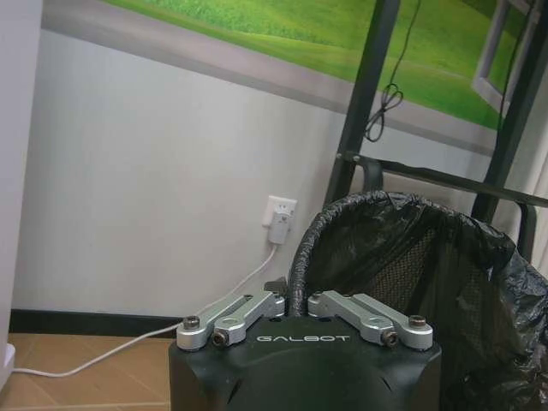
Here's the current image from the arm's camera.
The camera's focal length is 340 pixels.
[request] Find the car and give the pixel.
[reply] Not visible
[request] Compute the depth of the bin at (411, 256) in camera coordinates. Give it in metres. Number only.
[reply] 0.271
